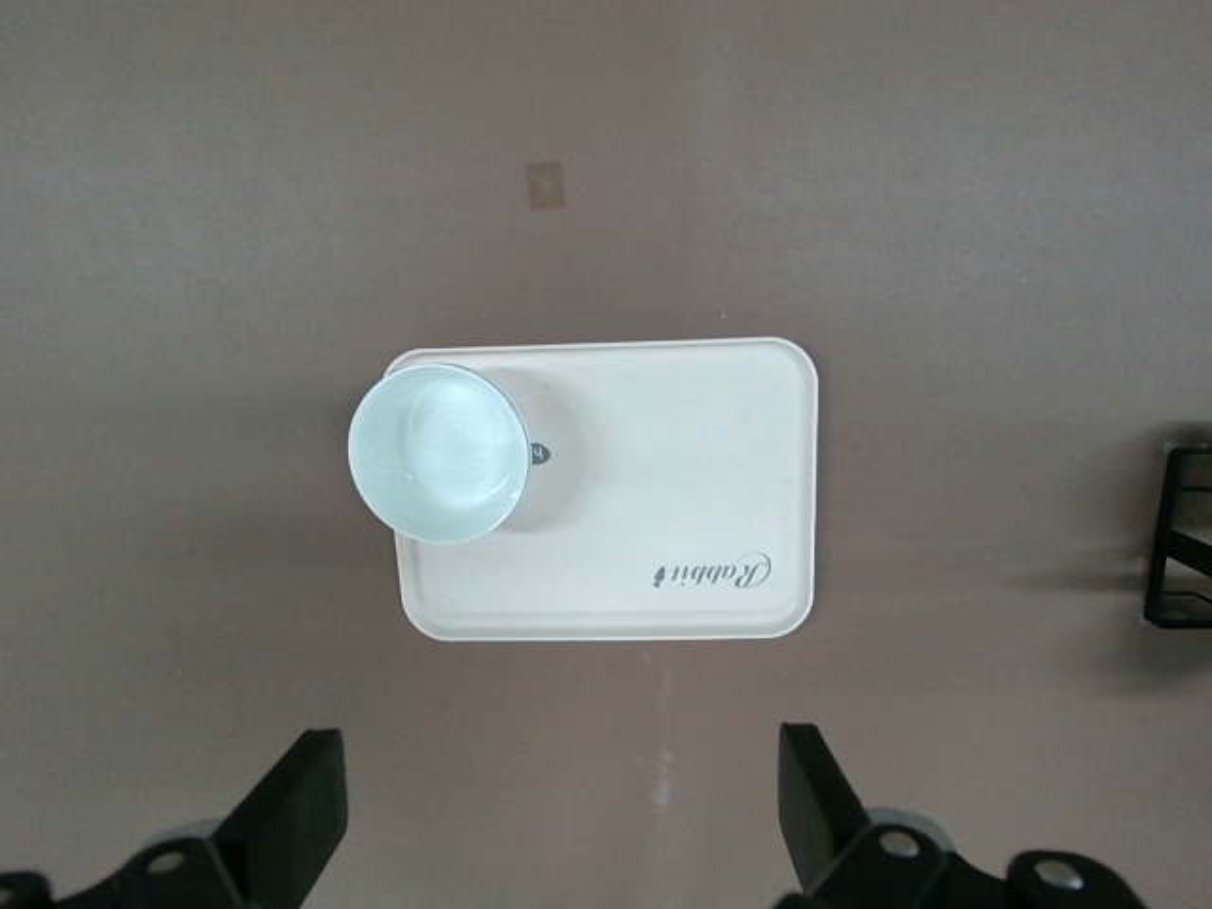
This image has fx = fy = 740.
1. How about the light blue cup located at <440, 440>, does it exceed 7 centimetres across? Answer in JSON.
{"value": true}
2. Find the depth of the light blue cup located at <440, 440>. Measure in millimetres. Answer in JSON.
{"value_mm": 521}
